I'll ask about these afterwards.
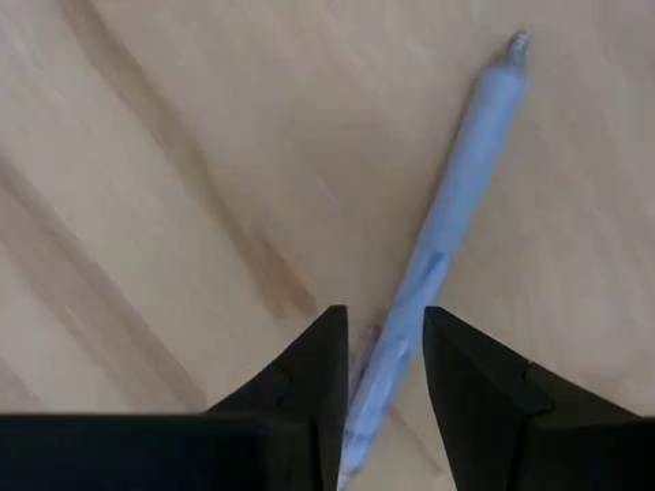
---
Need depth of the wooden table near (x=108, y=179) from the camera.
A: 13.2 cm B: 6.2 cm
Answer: A
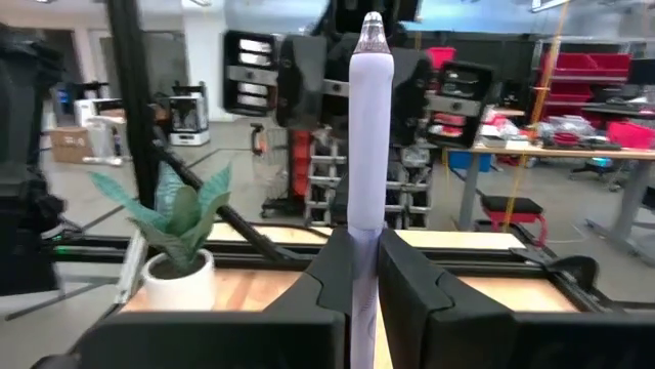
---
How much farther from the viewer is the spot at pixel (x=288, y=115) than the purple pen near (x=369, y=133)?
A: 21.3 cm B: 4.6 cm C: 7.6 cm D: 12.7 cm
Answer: D
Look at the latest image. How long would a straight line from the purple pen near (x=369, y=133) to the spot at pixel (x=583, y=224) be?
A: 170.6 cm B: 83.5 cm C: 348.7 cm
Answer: C
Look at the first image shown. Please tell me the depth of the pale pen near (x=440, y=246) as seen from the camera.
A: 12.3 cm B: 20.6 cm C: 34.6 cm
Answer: A
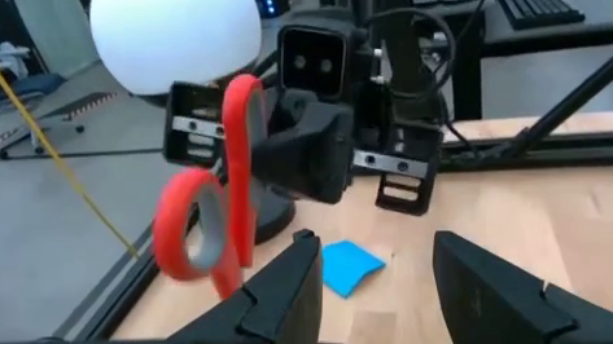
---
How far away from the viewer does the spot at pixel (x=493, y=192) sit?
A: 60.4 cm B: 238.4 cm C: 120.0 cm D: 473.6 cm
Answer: A
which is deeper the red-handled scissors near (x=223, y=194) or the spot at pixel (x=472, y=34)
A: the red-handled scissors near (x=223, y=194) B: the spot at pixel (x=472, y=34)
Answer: B
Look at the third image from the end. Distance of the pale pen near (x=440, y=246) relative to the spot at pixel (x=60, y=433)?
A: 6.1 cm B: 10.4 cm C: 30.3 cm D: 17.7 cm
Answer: B
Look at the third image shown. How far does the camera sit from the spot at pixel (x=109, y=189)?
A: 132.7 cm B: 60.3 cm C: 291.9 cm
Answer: C
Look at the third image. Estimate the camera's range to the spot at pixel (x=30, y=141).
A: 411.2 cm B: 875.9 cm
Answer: A
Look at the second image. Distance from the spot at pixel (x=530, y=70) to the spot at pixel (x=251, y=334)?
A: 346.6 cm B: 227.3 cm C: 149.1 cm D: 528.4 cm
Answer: D
